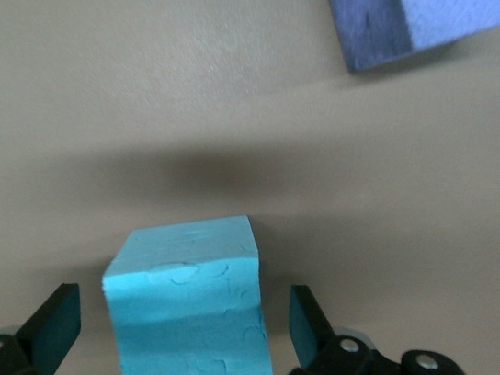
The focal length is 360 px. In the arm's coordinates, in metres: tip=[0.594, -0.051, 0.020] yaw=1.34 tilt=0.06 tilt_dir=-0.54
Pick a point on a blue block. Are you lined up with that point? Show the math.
Blue block: at (185, 302)
Going straight down, the gripper lands at: (186, 293)
Gap right in the picture ≈ 0.002 m
Gap up in the picture ≈ 0.012 m, after correcting for the viewing angle (in raw pixels, the point is below the landing spot)
Picture right, in the arm's axes = (cos(yaw), sin(yaw)) = (cos(1.34), sin(1.34)) = (0.229, 0.973)
Picture up, in the arm's axes = (-sin(yaw), cos(yaw)) = (-0.973, 0.229)
Move = gap right * picture right + gap up * picture up = 0.002 * (0.229, 0.973) + 0.012 * (-0.973, 0.229) = (-0.011, 0.005) m
Goal = tip + move = (0.594, -0.051) + (-0.011, 0.005) = (0.583, -0.046) m
Length of the move = sqrt((-0.011)^2 + 0.005^2) = 0.012 m
Lined up (within 0.02 m)? 0.012 < 0.02, so yes
